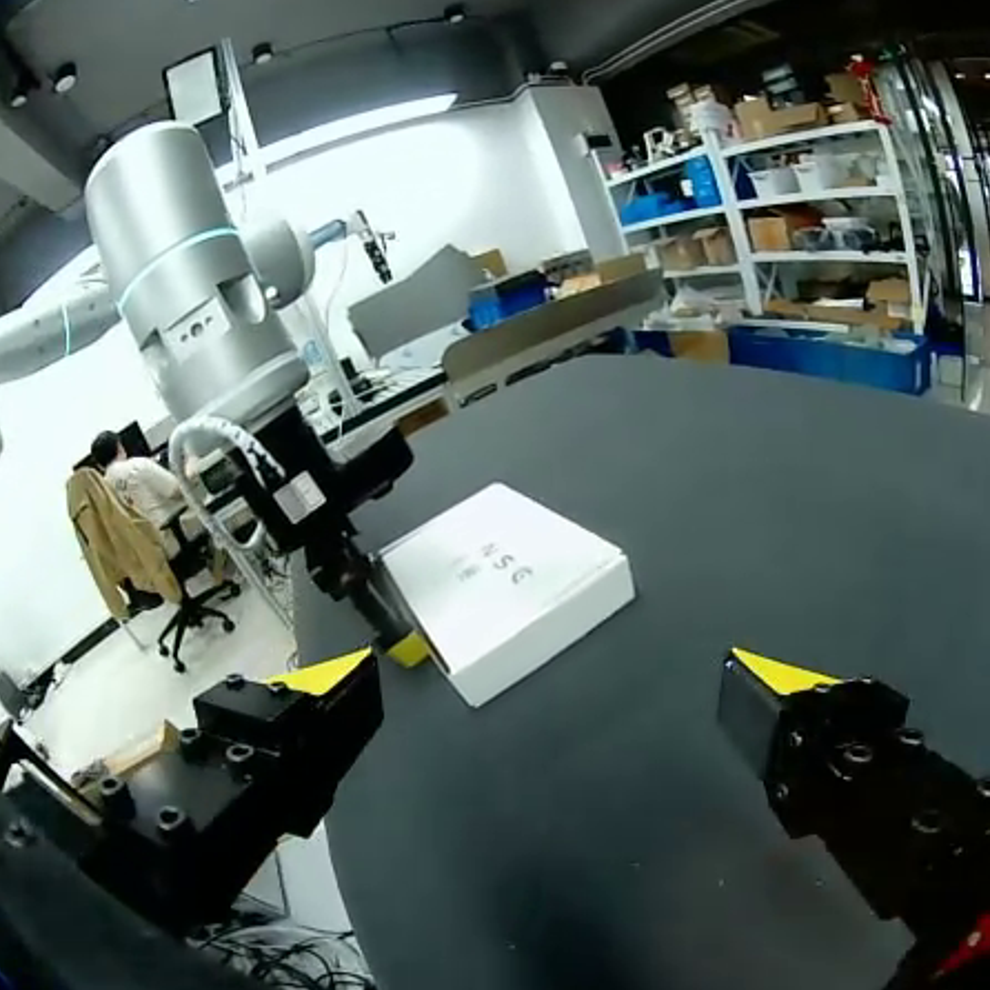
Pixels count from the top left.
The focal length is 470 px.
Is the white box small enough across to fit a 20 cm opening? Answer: Yes.
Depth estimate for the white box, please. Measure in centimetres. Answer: 31.9 cm.
